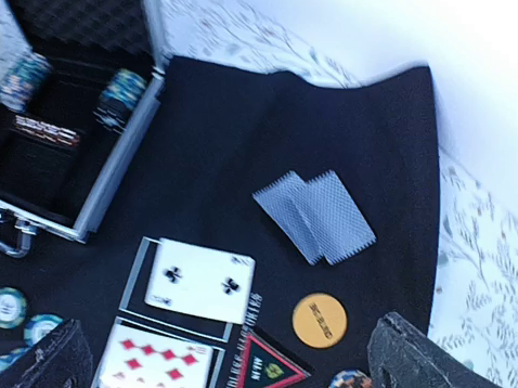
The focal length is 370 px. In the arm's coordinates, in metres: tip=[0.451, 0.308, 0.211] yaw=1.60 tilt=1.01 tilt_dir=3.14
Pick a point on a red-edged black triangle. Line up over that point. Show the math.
Red-edged black triangle: pixel (268, 371)
Where the gripper would land: (218, 355)
Gap right in the image ≈ 0.042 m
Gap up in the image ≈ -0.015 m
Image right, in the arm's axes = (cos(yaw), sin(yaw)) = (cos(1.60), sin(1.60)) = (-0.029, 1.000)
Image up, in the arm's axes = (-sin(yaw), cos(yaw)) = (-1.000, -0.029)
Move = gap right · image right + gap up · image up = 0.042 · (-0.029, 1.000) + (-0.015) · (-1.000, -0.029) = (0.014, 0.042) m
Goal = tip + move = (0.451, 0.308) + (0.014, 0.042) = (0.465, 0.350) m
Distance to move = √(0.014² + 0.042²) = 0.044 m
Lined up to begin with (within 0.02 m)? 0.044 ≥ 0.02, so no
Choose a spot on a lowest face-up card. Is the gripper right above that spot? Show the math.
Lowest face-up card: pixel (150, 367)
Where the gripper would land: (218, 355)
Gap right in the image ≈ -0.056 m
Gap up in the image ≈ -0.012 m
Image right, in the arm's axes = (cos(yaw), sin(yaw)) = (cos(1.60), sin(1.60)) = (-0.029, 1.000)
Image up, in the arm's axes = (-sin(yaw), cos(yaw)) = (-1.000, -0.029)
Move = gap right · image right + gap up · image up = -0.056 · (-0.029, 1.000) + (-0.012) · (-1.000, -0.029) = (0.014, -0.056) m
Goal = tip + move = (0.451, 0.308) + (0.014, -0.056) = (0.465, 0.252) m
Distance to move = √(0.014² + (-0.056)²) = 0.058 m
Lined up (within 0.02 m)? 0.058 ≥ 0.02, so no
